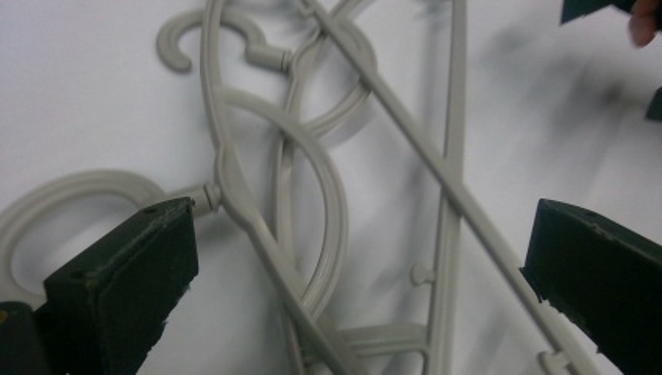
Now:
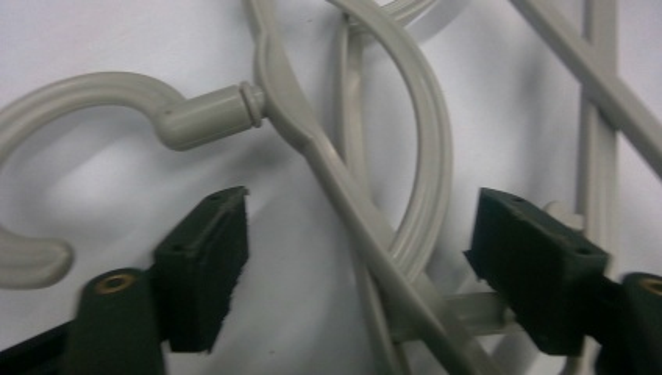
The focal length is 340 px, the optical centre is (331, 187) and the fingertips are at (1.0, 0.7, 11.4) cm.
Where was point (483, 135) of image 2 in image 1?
[381, 212]
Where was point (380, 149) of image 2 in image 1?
[304, 224]
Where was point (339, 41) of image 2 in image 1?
[277, 146]
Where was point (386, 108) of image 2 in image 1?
[309, 194]
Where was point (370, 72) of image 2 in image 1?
[299, 167]
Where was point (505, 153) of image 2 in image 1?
[396, 225]
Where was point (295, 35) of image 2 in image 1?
[246, 137]
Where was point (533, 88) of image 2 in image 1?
[417, 181]
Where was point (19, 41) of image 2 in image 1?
[26, 138]
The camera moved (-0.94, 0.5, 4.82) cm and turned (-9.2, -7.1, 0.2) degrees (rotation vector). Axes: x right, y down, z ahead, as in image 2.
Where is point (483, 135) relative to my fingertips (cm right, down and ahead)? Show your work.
In image 1: (381, 212)
Lens distortion: small
With the camera's turn undone = (381, 212) rotated by (9.2, 7.1, -0.2) degrees = (425, 157)
Shift in x = 425 - 483 = -58 px
Pixels from centre = 425 - 331 = 94 px
Depth = (focal length × move right - pixels from centre × move ahead) / shift = (340 × (-0.94) - 94 × 4.82) / (-58) = (-319.6 - 453.08) / (-58) = -772.68 / (-58) = 13.3 cm
Right of the camera = (x - centre x) × depth / focal length = (483 - 331) × 13.3 / 340 = 5.9 cm
Down from the camera = (y - centre y) × depth / focal length = (135 - 187) × 13.3 / 340 = -2.0 cm
Offset = (right, down, depth) - fingertips = (5.9, -2.0, 13.3) - (1.0, 0.7, 11.4) = (4.9, -2.7, 1.9) cm
Would the fingertips close on that exact spot? no
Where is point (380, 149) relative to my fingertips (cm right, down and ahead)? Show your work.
In image 1: (304, 224)
Lens distortion: small
With the camera's turn undone = (304, 224) rotated by (9.2, 7.1, -0.2) degrees = (346, 169)
Shift in x = 346 - 380 = -34 px
Pixels from centre = 346 - 331 = 15 px
Depth = (focal length × move right - pixels from centre × move ahead) / shift = (340 × (-0.94) - 15 × 4.82) / (-34) = (-319.6 - 72.3) / (-34) = -391.9 / (-34) = 11.5 cm
Right of the camera = (x - centre x) × depth / focal length = (380 - 331) × 11.5 / 340 = 1.7 cm
Down from the camera = (y - centre y) × depth / focal length = (149 - 187) × 11.5 / 340 = -1.3 cm
Offset = (right, down, depth) - fingertips = (1.7, -1.3, 11.5) - (1.0, 0.7, 11.4) = (0.7, -2.0, 0.1) cm
Would the fingertips close on that exact spot? no
